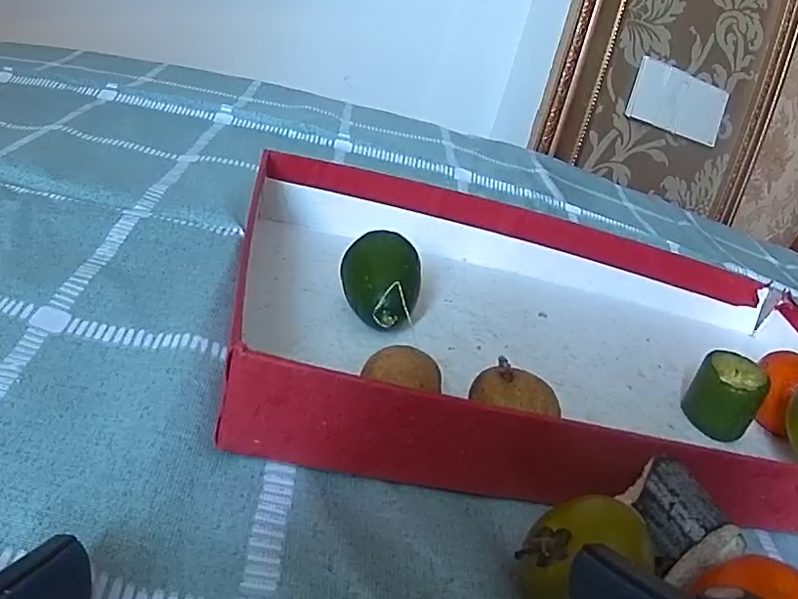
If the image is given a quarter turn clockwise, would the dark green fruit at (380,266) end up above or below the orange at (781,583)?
above
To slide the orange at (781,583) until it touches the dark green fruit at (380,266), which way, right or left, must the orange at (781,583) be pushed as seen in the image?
left
